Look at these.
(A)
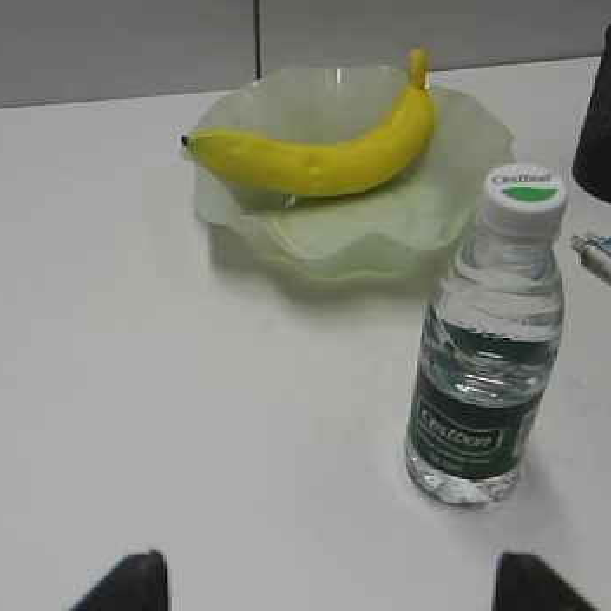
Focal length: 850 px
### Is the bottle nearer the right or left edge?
right

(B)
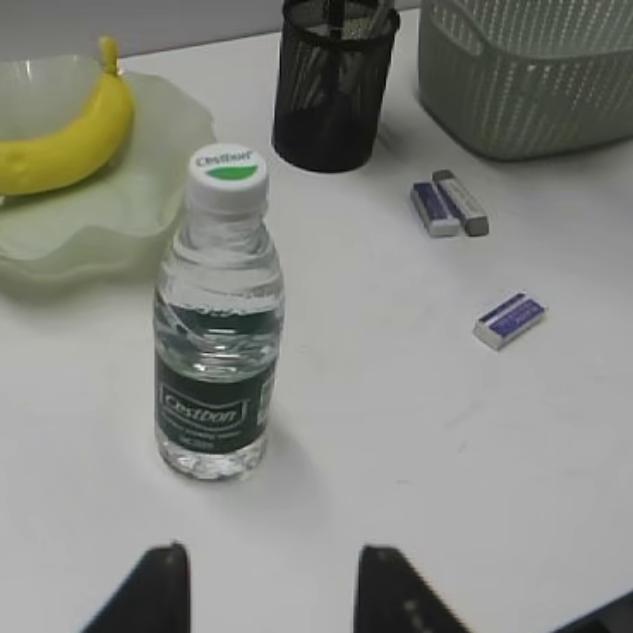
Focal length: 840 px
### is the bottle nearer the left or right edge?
left

